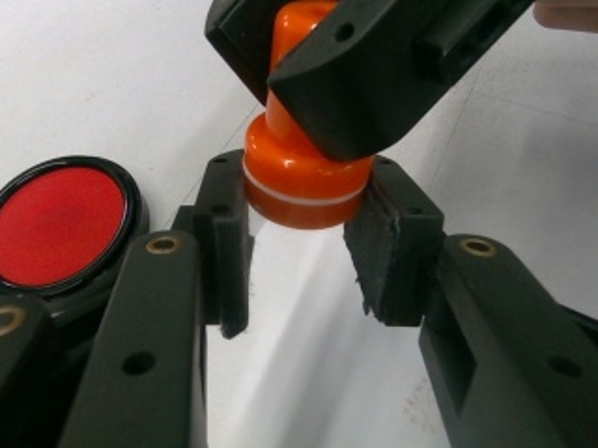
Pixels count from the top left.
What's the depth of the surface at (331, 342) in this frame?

0.143m

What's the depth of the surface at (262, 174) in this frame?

0.078m

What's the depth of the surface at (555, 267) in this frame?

0.156m

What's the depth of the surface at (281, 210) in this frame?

0.079m

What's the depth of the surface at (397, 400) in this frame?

0.133m

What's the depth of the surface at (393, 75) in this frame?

0.060m

